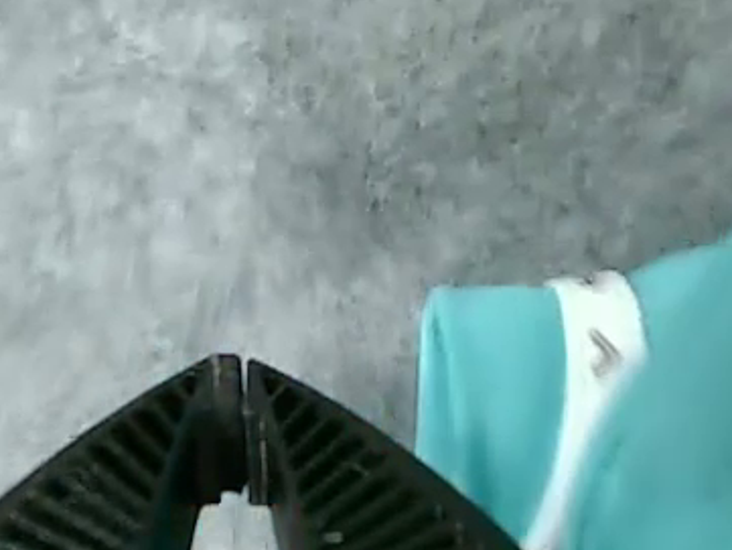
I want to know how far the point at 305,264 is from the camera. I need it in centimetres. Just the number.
15.8
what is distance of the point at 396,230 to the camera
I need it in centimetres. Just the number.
15.6
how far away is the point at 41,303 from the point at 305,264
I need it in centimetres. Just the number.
4.8
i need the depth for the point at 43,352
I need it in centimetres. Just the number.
16.4
